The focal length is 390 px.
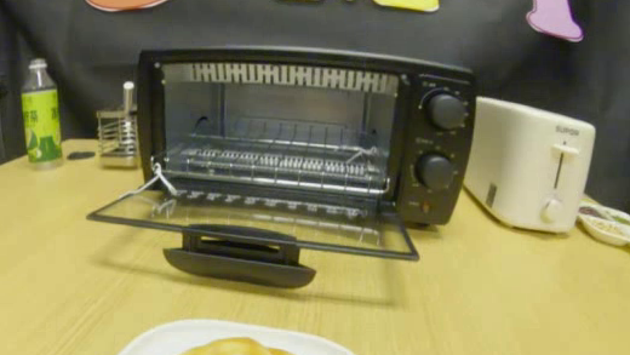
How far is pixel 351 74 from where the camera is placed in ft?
1.205

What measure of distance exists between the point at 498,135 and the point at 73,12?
882 millimetres

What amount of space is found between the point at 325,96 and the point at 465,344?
0.436 metres

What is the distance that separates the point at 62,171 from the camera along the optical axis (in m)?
0.513

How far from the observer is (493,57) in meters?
0.746

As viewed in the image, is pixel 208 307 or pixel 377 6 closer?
pixel 208 307

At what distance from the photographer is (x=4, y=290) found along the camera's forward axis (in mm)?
217

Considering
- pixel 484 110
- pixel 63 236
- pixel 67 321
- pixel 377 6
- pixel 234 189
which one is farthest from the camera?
pixel 377 6

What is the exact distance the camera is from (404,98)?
361mm

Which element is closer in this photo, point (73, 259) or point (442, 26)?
point (73, 259)

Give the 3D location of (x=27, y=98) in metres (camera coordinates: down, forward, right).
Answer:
(-0.160, 0.467, -0.426)

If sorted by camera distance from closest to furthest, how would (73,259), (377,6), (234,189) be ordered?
(73,259) → (234,189) → (377,6)

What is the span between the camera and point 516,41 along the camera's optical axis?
0.735m

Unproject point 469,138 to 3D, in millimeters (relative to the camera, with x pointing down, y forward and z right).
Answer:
(-47, 361, 153)

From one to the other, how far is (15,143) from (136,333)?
33.68 inches

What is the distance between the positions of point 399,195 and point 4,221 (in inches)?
16.93

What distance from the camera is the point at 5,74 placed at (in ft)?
2.300

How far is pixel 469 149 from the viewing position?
36.5 cm

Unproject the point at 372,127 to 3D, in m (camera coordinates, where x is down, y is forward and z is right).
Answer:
(-0.083, 0.559, 0.085)

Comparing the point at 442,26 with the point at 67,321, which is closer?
the point at 67,321

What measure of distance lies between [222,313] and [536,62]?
87.8 centimetres

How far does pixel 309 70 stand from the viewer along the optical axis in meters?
0.366

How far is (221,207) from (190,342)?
8.47 inches
